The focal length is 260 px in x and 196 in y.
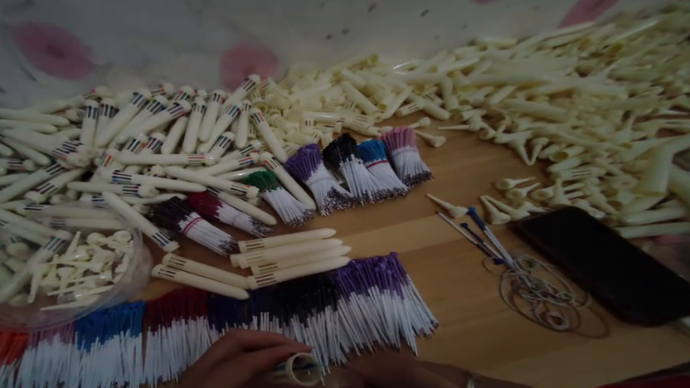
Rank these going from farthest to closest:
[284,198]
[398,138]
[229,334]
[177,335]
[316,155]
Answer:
[398,138] > [316,155] > [284,198] > [177,335] > [229,334]

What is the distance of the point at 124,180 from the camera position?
0.854 ft

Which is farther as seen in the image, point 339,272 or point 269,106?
point 269,106

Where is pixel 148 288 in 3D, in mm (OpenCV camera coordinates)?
(-221, 142, 236)

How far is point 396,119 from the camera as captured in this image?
0.525m

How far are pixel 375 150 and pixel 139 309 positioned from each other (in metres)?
0.387

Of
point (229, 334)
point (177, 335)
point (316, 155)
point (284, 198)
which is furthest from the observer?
point (316, 155)

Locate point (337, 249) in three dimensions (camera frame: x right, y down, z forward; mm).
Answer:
(-7, 83, 298)

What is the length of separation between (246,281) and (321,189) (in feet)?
0.562

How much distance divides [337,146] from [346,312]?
10.20 inches

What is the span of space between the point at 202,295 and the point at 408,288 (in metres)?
0.222

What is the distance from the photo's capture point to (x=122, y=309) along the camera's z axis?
0.208 metres

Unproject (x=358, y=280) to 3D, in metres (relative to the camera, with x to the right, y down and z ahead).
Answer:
(0.015, 0.123, 0.284)

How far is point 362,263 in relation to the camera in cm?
29.2

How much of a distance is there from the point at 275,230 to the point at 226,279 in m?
0.102

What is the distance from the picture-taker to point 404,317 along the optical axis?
0.267 meters

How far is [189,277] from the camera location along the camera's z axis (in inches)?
9.57

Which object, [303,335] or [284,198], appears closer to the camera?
[303,335]

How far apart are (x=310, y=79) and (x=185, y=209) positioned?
13.07 inches

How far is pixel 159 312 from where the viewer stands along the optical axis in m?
0.215

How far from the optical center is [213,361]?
0.132m

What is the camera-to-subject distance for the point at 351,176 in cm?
35.3

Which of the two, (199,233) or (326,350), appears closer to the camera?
(326,350)
